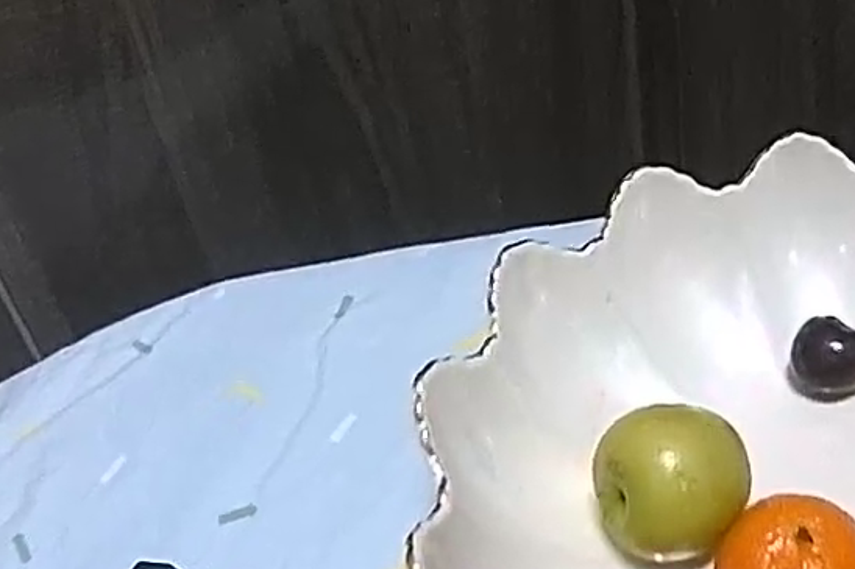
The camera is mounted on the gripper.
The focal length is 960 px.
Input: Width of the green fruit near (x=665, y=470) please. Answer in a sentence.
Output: It measures about 46 mm.
